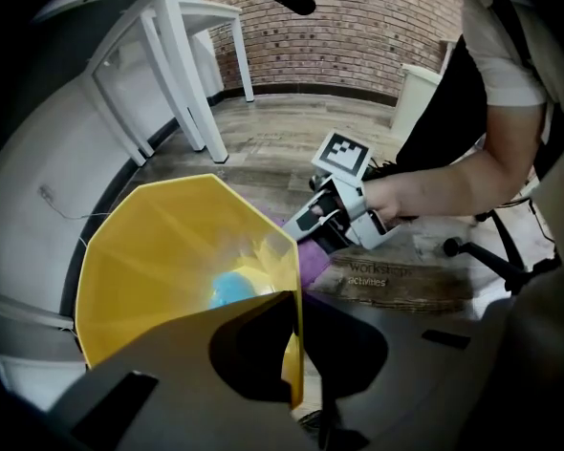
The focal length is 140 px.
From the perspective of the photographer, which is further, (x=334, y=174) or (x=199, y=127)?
(x=199, y=127)

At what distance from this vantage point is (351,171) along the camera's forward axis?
15.4 centimetres

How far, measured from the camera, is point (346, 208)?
154 millimetres

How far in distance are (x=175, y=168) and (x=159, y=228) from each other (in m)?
0.713

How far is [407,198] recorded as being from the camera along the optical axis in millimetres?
160

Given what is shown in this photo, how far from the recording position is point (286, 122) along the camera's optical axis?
0.723 meters

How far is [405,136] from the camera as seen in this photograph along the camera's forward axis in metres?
0.590

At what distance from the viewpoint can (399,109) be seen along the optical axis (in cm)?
50.7

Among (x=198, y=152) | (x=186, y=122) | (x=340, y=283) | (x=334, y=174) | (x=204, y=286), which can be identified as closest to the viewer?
(x=334, y=174)

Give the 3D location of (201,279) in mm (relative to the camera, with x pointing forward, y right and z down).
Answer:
(188, -117, 78)

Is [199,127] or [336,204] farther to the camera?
[199,127]

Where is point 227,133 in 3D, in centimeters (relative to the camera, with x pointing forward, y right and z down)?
(73.7, -32.2, -53.8)

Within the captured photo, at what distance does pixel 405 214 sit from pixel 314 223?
0.147 meters

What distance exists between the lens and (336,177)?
15.7 centimetres

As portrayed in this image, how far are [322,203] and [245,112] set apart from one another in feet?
3.649

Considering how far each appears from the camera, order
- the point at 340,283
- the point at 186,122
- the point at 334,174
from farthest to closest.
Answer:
the point at 186,122 > the point at 340,283 > the point at 334,174

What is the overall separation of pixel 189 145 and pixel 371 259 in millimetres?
1066

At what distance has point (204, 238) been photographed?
0.569 ft

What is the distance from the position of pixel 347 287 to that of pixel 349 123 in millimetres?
864

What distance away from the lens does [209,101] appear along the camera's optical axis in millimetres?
1038

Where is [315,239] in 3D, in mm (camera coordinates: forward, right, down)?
(220, 53, 22)

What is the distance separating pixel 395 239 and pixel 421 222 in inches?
5.85

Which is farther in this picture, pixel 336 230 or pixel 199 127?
pixel 199 127
